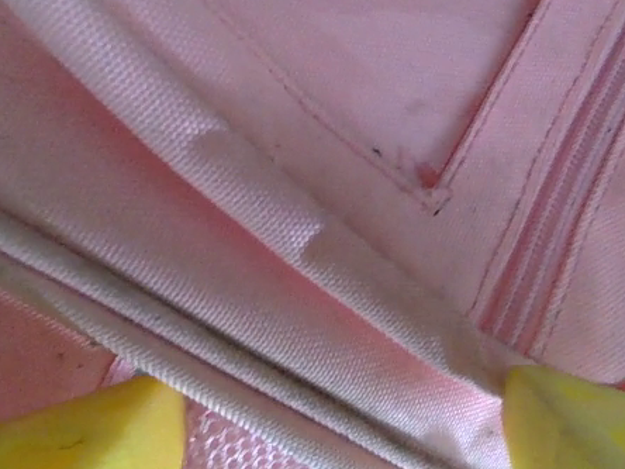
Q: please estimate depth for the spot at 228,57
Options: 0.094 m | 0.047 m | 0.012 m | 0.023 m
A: 0.094 m
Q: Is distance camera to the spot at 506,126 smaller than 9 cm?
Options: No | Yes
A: No
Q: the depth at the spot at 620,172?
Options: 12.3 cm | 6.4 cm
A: 12.3 cm
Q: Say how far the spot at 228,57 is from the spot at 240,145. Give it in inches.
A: 0.7 in.
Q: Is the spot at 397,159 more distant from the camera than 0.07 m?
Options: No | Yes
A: Yes
